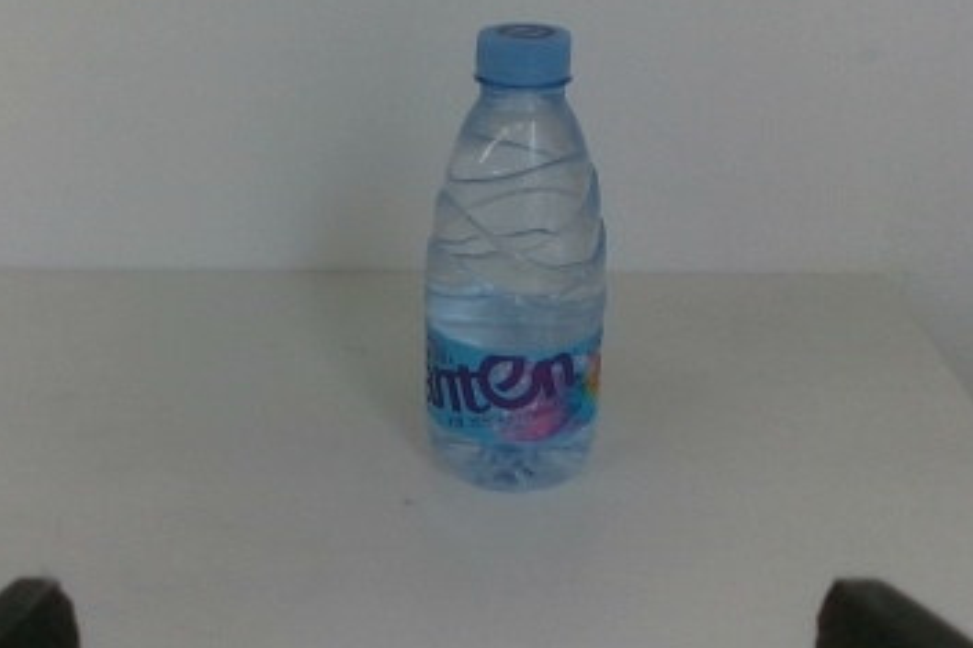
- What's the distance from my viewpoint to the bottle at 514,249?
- About 0.42 m.
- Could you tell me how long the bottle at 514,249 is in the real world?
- About 0.17 m.
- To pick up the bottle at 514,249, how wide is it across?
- About 0.06 m.
